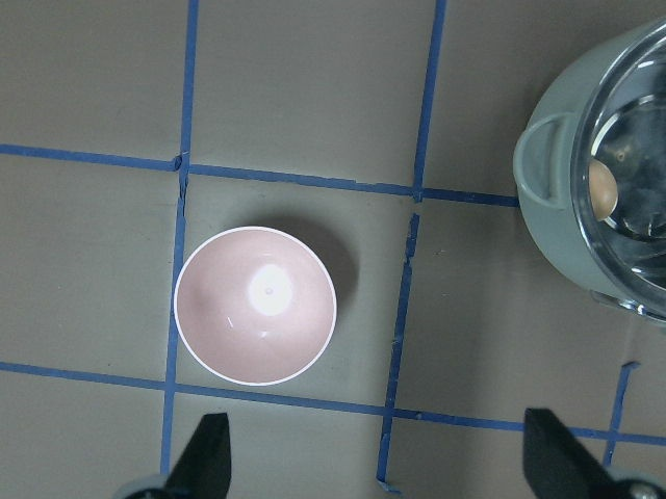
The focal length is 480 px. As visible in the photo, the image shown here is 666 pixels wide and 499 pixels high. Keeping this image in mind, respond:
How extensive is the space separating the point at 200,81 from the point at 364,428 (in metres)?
0.40

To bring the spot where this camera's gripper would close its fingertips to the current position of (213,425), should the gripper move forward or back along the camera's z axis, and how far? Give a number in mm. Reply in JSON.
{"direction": "back", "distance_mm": 25}

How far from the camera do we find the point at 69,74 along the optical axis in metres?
0.48

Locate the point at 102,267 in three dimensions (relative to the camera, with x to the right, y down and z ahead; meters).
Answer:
(-0.247, 0.017, 0.510)

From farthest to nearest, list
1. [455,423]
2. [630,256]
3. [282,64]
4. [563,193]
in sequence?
[455,423]
[282,64]
[630,256]
[563,193]

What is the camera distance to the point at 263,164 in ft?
1.60

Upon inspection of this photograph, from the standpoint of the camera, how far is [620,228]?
435 millimetres

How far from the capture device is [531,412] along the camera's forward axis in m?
0.14

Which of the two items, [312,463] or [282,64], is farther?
[312,463]

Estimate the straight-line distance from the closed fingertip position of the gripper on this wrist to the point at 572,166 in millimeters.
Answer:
275

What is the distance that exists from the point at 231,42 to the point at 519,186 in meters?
0.31

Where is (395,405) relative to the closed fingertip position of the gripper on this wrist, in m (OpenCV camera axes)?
(0.052, 0.108, 0.357)

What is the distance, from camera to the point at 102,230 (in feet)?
1.66

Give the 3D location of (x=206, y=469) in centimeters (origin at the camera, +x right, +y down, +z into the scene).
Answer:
(-3.2, 5.5, 12.1)

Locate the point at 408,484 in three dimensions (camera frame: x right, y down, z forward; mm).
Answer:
(80, 256, 529)

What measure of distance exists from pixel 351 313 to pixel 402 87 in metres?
0.23

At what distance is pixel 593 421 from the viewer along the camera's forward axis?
0.51m

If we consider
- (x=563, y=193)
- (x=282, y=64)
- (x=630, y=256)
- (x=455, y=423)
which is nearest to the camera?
(x=563, y=193)

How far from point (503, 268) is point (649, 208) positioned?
13.9cm

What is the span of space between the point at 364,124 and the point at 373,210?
0.09 m

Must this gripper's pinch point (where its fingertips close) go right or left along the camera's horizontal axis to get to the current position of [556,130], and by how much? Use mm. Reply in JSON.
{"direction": "right", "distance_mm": 154}

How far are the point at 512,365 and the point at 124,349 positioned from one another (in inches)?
16.30

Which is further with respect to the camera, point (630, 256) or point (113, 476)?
point (113, 476)

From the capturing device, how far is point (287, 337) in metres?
0.49

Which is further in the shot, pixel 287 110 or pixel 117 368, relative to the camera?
pixel 117 368

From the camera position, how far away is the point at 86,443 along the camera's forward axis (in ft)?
1.77

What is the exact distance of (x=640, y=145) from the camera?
429mm
